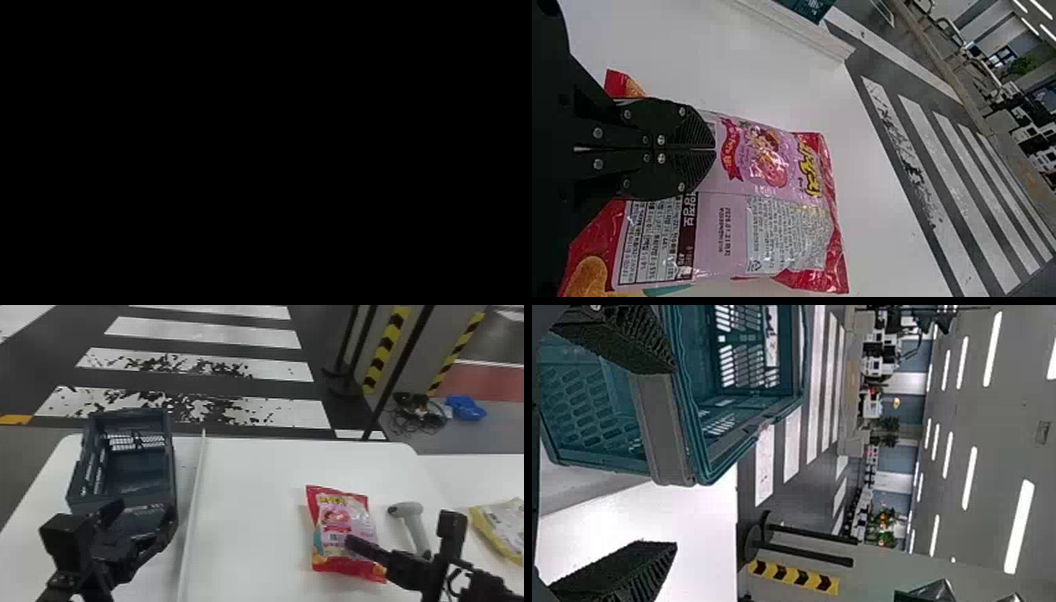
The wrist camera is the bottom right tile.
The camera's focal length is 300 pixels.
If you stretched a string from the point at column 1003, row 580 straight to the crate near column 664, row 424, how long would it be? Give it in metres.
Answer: 3.16 m.
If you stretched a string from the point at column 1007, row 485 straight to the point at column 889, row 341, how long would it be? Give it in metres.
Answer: 6.34 m.
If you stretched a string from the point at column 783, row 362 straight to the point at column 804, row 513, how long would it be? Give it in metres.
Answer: 4.09 m.
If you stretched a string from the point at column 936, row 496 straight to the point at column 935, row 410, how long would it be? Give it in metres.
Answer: 3.50 m.
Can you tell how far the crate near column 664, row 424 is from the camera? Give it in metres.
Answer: 0.21 m.
